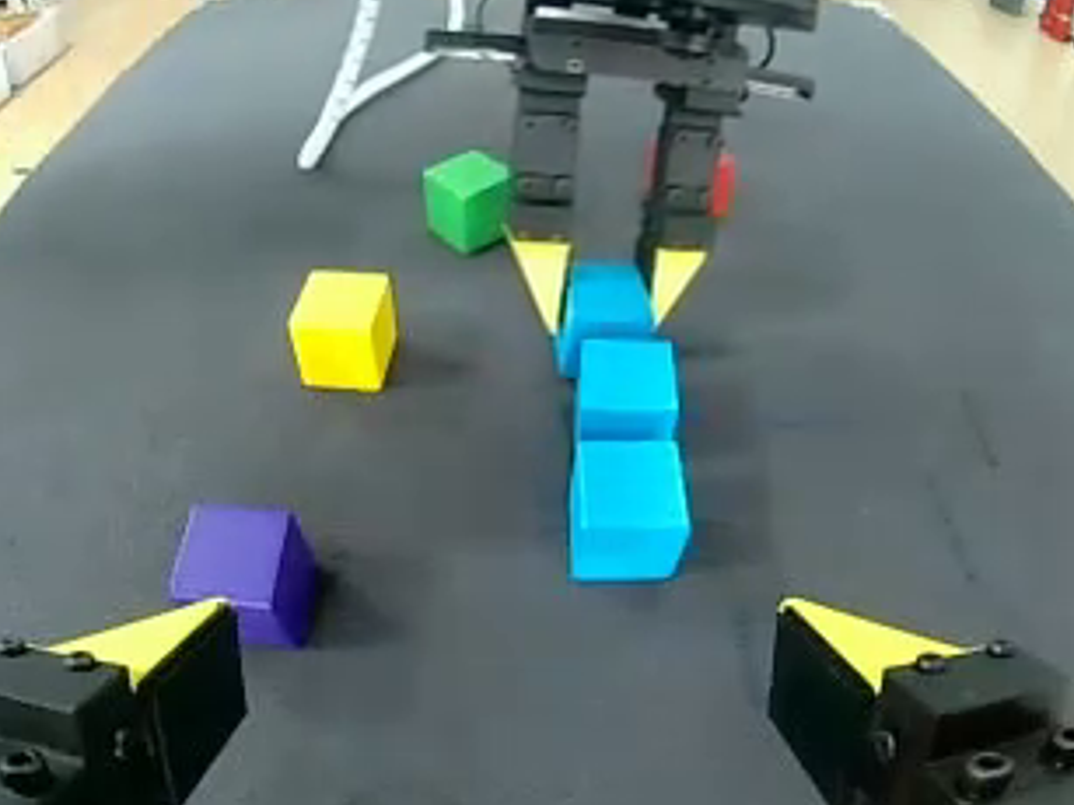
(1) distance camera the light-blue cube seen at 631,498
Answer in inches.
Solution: Approximately 7.8 in
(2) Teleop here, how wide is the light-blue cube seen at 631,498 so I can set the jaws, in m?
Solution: Approximately 0.031 m
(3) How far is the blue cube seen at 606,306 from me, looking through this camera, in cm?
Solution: Approximately 25.9 cm
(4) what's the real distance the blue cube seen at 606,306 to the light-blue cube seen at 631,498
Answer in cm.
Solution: Approximately 8.3 cm
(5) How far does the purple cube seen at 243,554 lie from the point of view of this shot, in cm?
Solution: Approximately 18.0 cm
